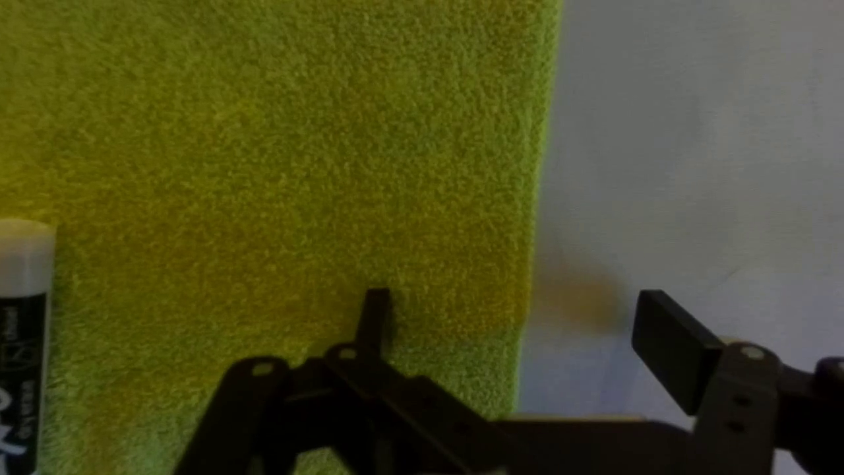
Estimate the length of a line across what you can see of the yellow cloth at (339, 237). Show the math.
True size ≈ 14.8 cm
Edges: (57, 237), (533, 237)
Size in pixels = 533 − 57 = 476 px
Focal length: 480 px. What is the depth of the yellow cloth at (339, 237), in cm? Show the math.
Distance from the camera = focal length × true size / size in pixels = 480 × 14.8 / 476 = 14.9 cm
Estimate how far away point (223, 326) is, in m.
0.158
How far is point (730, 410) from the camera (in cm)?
8.9
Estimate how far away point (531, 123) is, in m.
0.147
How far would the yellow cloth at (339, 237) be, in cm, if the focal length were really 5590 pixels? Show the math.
Distance from the camera = focal length × true size / size in pixels = 5590 × 14.8 / 476 = 173.8 cm
